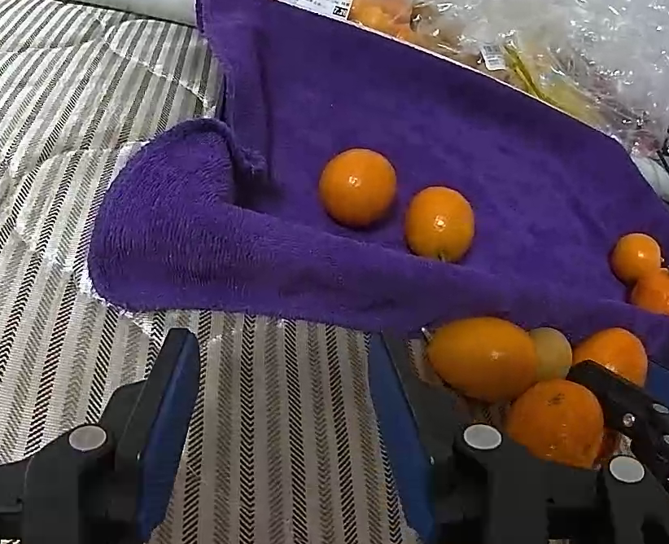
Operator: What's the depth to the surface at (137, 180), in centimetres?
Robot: The depth is 14.8 centimetres.
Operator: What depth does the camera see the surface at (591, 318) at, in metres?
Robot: I'd say 0.203 metres.
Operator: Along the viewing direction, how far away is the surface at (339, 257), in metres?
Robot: 0.162 metres from the camera.
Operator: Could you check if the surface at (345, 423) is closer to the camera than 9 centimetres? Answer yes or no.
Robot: No.
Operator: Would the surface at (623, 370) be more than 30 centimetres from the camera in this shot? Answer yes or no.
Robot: No.
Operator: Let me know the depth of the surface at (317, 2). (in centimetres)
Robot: That's 34.7 centimetres.
